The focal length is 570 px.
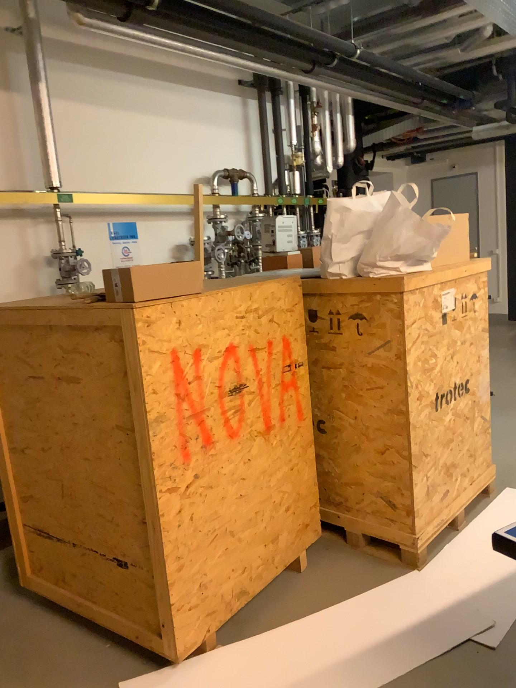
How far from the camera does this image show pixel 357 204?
2.61 meters

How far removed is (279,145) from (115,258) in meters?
1.87

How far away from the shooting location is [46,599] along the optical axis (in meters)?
2.68

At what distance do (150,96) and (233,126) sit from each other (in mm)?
933

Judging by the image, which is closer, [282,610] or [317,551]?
[282,610]

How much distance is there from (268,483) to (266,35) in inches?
105

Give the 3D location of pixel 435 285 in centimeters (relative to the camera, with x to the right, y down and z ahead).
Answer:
(85, -25, 272)

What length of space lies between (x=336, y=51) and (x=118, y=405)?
300cm

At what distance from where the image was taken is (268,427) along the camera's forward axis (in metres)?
2.53

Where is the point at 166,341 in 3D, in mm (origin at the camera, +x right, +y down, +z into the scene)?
(-312, 17, 1979)

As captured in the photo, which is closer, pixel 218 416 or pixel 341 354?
pixel 218 416

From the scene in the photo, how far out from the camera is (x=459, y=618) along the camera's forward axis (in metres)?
2.28

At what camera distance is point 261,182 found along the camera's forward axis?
4820 mm

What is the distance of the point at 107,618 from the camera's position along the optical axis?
7.70ft

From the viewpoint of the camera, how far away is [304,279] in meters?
2.73

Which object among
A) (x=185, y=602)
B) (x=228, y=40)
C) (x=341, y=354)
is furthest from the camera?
(x=228, y=40)

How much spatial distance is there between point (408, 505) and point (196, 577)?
109 cm

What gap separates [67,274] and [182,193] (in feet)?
4.30

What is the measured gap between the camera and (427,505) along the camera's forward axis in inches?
110

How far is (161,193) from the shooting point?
412 cm

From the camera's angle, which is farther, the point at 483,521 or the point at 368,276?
the point at 483,521

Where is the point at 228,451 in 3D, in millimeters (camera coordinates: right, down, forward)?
(-114, 463, 2299)

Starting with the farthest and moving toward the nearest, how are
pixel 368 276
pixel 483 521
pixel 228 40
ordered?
pixel 228 40 > pixel 483 521 > pixel 368 276
